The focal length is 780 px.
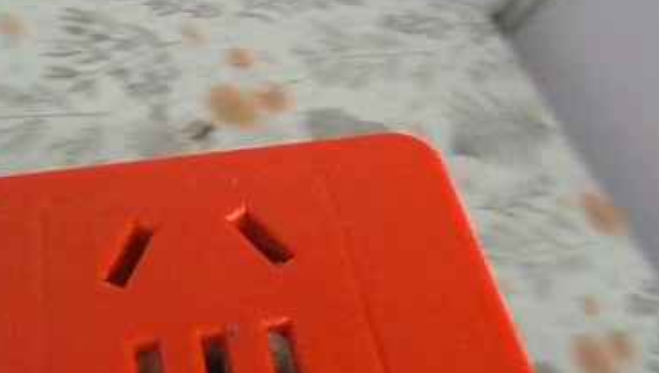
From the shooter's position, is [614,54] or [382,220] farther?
[614,54]

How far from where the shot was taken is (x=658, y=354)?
2.126ft

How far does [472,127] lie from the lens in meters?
0.705

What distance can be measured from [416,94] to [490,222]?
0.426 ft

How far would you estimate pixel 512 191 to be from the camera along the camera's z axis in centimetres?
67.5

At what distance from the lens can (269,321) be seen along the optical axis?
0.072m

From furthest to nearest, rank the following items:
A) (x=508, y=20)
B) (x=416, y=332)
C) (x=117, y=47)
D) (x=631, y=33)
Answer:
(x=508, y=20) → (x=631, y=33) → (x=117, y=47) → (x=416, y=332)

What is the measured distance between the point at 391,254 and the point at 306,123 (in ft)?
1.673

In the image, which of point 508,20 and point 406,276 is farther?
point 508,20

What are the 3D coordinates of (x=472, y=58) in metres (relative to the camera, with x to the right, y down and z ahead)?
(0.132, -0.119, 0.777)

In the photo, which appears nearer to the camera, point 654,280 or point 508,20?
point 654,280

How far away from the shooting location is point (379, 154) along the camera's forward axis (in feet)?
0.279

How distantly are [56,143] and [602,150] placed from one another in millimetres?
561

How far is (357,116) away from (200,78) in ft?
0.439

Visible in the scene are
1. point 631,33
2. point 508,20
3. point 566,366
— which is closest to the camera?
point 566,366

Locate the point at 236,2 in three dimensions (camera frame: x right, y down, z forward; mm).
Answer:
(-75, -144, 628)

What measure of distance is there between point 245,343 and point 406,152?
0.093 feet

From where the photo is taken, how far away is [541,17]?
2.861ft

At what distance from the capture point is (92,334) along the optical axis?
6.9 cm

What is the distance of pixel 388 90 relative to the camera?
66.6 centimetres

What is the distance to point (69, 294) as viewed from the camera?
71 millimetres

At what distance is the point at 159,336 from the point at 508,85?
29.38 inches

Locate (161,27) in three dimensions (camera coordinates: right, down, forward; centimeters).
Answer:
(-12.1, -11.3, 55.9)
